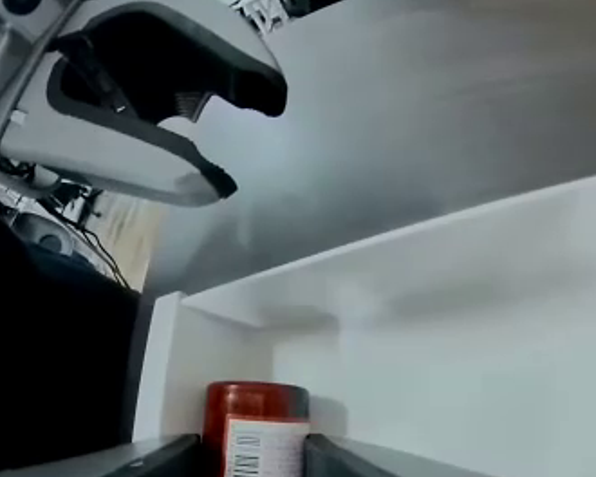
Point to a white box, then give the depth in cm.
column 477, row 383, 9 centimetres
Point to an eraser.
no eraser visible
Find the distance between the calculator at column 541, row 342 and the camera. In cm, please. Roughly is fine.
not in view
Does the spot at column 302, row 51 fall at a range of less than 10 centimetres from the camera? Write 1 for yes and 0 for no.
0
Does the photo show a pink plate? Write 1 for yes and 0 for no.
0
